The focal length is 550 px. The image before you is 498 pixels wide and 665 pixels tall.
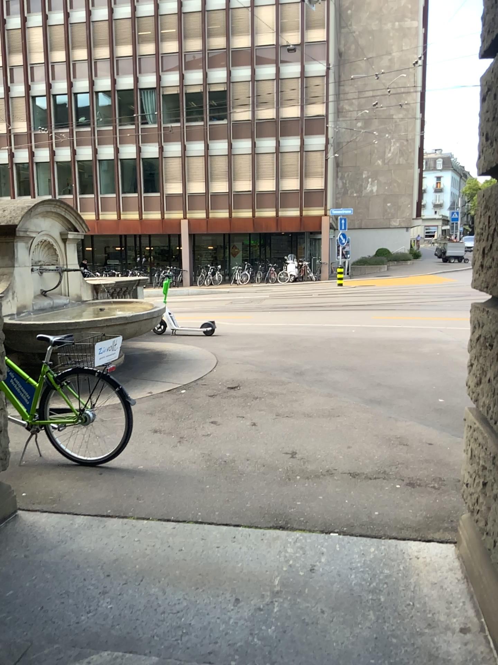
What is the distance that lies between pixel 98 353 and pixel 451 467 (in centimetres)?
249

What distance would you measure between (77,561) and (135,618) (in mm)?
574

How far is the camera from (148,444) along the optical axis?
13.9ft

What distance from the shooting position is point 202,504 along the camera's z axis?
3.24 metres

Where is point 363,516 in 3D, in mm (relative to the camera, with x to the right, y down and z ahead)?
(639, 1062, 3049)

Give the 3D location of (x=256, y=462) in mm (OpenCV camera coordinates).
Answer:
(62, 962, 3861)

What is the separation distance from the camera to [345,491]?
338cm

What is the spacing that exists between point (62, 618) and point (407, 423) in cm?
323

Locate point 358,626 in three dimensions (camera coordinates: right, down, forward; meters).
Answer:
(0.43, 1.17, 2.14)

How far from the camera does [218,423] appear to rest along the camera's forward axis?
4738 mm

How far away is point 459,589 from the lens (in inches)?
93.6

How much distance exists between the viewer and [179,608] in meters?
2.27

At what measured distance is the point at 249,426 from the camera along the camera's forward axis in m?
4.66

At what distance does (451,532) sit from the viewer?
287 cm

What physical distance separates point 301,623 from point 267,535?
0.72 m

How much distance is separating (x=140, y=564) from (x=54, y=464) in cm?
145

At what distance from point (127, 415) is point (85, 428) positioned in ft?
2.61

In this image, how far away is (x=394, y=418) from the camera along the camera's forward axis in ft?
15.8
